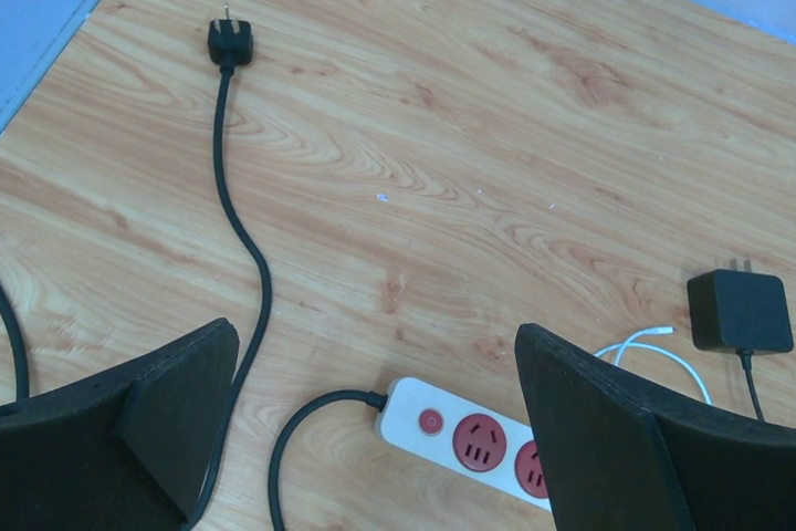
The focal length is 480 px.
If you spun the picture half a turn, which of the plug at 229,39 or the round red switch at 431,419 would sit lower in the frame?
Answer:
the plug
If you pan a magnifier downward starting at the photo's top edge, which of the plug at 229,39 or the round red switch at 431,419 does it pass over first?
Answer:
the plug
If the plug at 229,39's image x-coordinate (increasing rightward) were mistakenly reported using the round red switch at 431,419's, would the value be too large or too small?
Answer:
too large
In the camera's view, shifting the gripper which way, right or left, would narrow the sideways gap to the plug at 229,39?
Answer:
left
